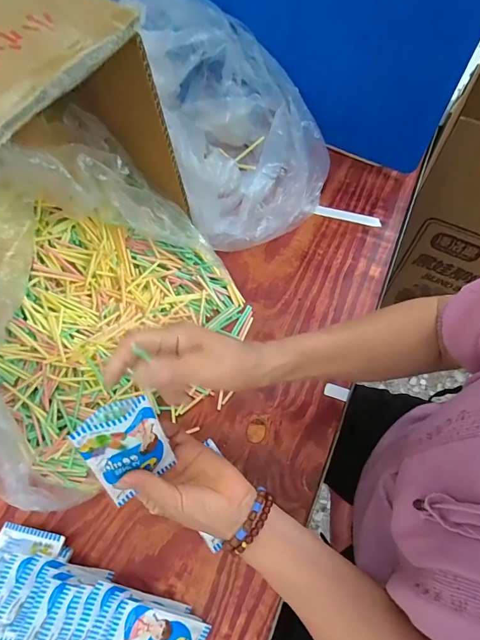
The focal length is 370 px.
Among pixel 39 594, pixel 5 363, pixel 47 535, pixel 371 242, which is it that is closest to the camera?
pixel 39 594

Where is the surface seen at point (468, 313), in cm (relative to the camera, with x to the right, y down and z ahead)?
(20.3, -0.2, 32.9)

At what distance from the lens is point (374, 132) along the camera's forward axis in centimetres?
84.3

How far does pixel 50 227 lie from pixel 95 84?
0.581 ft

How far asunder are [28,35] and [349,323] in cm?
35.8

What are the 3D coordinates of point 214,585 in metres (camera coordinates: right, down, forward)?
(-0.028, 0.291, 0.366)

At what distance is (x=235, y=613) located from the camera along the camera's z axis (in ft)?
1.164

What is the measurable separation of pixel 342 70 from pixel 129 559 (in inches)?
32.59

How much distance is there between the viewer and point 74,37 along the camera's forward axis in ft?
1.105

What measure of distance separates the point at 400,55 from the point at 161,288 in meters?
0.527

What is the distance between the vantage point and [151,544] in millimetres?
387

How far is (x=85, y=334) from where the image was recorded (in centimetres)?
48.3

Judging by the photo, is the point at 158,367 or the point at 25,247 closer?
the point at 158,367

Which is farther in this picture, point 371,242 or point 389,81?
point 389,81

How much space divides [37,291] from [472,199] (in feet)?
2.586

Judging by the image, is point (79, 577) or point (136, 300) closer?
point (79, 577)

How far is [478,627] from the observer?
0.184 metres

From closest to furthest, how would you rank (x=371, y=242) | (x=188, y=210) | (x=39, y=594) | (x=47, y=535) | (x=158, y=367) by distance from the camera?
(x=158, y=367) < (x=39, y=594) < (x=47, y=535) < (x=188, y=210) < (x=371, y=242)

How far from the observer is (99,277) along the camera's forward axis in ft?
1.701

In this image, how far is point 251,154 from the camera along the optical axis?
2.163 ft

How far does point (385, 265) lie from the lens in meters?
0.575

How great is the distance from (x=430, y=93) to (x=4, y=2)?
0.660 metres

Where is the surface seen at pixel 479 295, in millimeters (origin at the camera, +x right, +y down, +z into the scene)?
(214, -18, 334)
